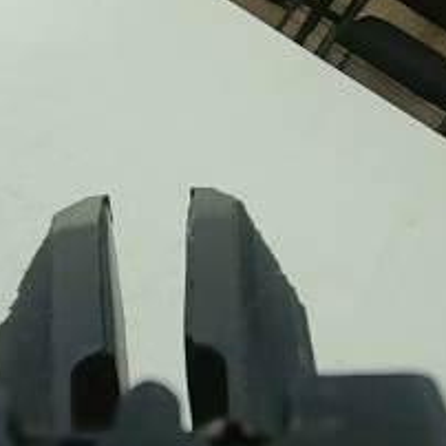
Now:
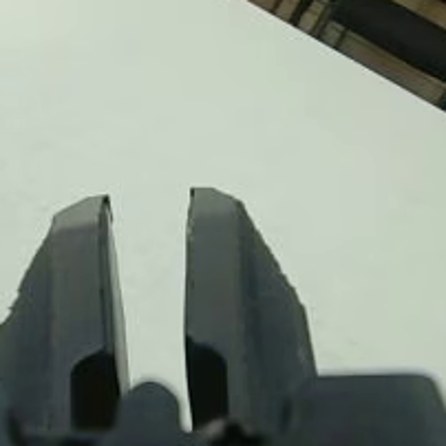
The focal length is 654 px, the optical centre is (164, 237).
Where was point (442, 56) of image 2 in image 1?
[444, 84]
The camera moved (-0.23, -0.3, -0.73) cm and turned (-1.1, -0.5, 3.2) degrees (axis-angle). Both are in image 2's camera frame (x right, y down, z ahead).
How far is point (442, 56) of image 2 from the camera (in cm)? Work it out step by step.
In image 1: (444, 84)
Lens distortion: small
Corrected for the turn = (444, 84) rotated by (1.1, 0.5, -3.2) degrees = (443, 54)
Parallax in y = 54 − 56 = -2 px, too small to triangulate
Depth by eye ≈ 228.1 cm
